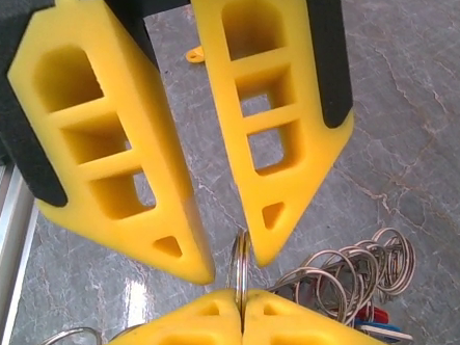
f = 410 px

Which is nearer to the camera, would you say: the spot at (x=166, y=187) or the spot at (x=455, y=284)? the spot at (x=166, y=187)
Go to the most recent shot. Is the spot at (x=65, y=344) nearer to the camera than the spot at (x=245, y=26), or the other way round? the spot at (x=245, y=26)
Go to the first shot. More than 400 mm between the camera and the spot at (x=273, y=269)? no
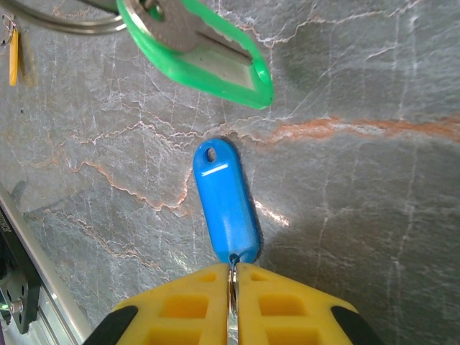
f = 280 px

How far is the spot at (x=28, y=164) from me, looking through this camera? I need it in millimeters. 246 mm
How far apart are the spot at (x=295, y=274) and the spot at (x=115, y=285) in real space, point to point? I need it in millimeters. 122 mm
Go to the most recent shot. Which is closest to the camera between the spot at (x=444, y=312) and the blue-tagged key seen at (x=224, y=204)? the spot at (x=444, y=312)
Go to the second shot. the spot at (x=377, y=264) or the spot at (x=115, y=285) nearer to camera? the spot at (x=377, y=264)
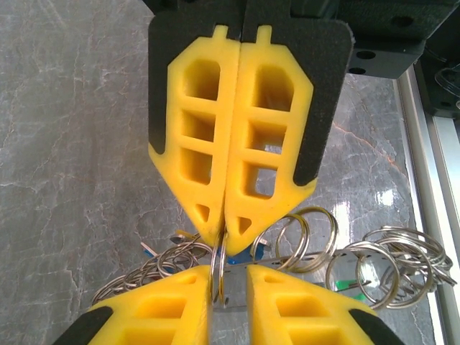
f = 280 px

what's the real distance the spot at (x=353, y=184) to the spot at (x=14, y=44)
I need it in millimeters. 423 mm
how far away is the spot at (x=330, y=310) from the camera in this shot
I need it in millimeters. 63 mm
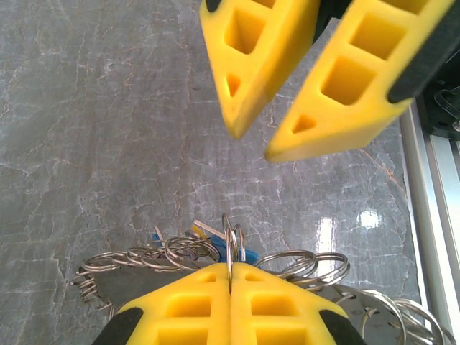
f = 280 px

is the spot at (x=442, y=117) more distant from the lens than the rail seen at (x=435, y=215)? yes
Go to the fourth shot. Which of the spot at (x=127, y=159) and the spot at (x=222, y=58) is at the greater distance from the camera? the spot at (x=127, y=159)
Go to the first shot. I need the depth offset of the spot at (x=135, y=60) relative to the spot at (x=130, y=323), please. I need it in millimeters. -160 mm
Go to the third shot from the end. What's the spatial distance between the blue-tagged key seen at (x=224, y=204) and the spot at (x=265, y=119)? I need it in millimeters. 34 mm
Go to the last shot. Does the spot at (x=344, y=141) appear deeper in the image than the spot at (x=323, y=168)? no
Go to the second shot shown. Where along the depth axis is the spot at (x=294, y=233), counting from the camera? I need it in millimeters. 90 mm
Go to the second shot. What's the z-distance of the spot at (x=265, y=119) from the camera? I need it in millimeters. 94 mm
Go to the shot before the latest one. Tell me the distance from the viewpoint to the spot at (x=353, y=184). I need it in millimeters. 265 mm
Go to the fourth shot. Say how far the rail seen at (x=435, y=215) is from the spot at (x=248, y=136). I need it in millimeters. 193 mm
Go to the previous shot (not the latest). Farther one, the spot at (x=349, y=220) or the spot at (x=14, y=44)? the spot at (x=14, y=44)
